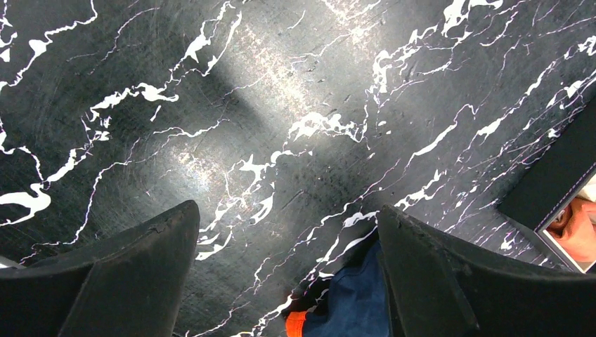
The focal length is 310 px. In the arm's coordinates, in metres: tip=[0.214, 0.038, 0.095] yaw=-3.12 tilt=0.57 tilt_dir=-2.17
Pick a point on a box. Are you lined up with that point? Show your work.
Box: at (545, 201)
Spot straight below the gripper: (249, 151)
Error right in the picture: about 0.306 m
Error up in the picture: about -0.084 m
Picture right, in the arm's axes = (cos(yaw), sin(yaw)) = (cos(-3.12), sin(-3.12)) = (-1.000, -0.022)
Picture up, in the arm's axes = (-sin(yaw), cos(yaw)) = (0.022, -1.000)
Move = error right * picture right + error up * picture up = 0.306 * (-1.000, -0.022) + (-0.084) * (0.022, -1.000) = (-0.308, 0.077) m
New position = tip + move = (0.214, 0.038) + (-0.308, 0.077) = (-0.094, 0.115) m
Length of the move = sqrt((-0.308)^2 + 0.077^2) = 0.317 m
Lined up (within 0.02 m)? 0.317 >= 0.02, so no
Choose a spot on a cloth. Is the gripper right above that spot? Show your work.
Cloth: at (356, 319)
Spot straight below the gripper: (249, 151)
Error right in the picture: about 0.090 m
Error up in the picture: about -0.177 m
Picture right, in the arm's axes = (cos(yaw), sin(yaw)) = (cos(-3.12), sin(-3.12)) = (-1.000, -0.022)
Picture up, in the arm's axes = (-sin(yaw), cos(yaw)) = (0.022, -1.000)
Move = error right * picture right + error up * picture up = 0.090 * (-1.000, -0.022) + (-0.177) * (0.022, -1.000) = (-0.094, 0.175) m
New position = tip + move = (0.214, 0.038) + (-0.094, 0.175) = (0.120, 0.213) m
Length of the move = sqrt((-0.094)^2 + 0.175^2) = 0.199 m
Lined up (within 0.02 m)? 0.199 >= 0.02, so no
